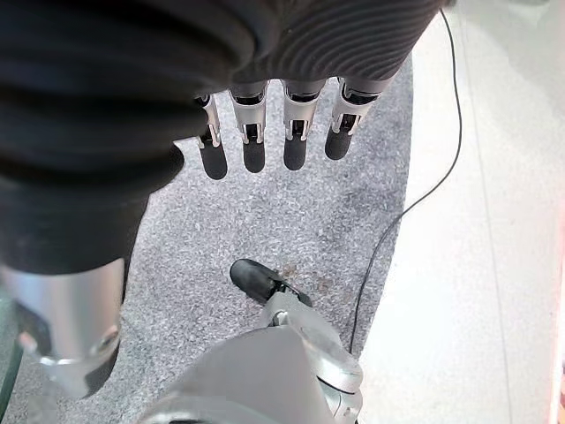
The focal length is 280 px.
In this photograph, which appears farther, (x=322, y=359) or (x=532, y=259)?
(x=532, y=259)

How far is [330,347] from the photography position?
296 millimetres

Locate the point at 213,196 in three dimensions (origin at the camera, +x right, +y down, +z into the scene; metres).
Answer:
(-0.131, -0.069, 0.667)

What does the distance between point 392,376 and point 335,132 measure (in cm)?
64.8

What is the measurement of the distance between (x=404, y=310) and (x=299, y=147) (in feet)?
2.024

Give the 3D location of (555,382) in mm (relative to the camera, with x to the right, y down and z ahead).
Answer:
(663, 362, 629)

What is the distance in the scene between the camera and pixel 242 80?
0.323 feet

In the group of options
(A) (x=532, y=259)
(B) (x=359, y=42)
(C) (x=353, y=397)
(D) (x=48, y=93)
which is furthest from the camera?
(A) (x=532, y=259)

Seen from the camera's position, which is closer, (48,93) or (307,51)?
(48,93)

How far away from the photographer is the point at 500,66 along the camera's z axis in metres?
0.811

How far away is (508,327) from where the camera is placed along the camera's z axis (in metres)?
0.648

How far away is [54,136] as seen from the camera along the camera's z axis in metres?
0.045

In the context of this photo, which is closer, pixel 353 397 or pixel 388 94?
pixel 353 397

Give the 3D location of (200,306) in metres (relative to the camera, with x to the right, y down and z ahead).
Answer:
(-0.148, 0.179, 0.616)

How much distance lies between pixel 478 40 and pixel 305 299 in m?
0.923

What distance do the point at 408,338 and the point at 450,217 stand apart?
1.035 feet

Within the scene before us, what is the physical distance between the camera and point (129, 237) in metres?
0.068

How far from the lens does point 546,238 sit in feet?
2.274

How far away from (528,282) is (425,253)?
0.256 metres

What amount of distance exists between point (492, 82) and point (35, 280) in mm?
1091

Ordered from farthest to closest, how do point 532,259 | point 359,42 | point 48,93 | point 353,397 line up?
point 532,259 → point 353,397 → point 359,42 → point 48,93

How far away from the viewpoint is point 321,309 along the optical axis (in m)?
0.630

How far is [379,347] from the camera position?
24.88 inches
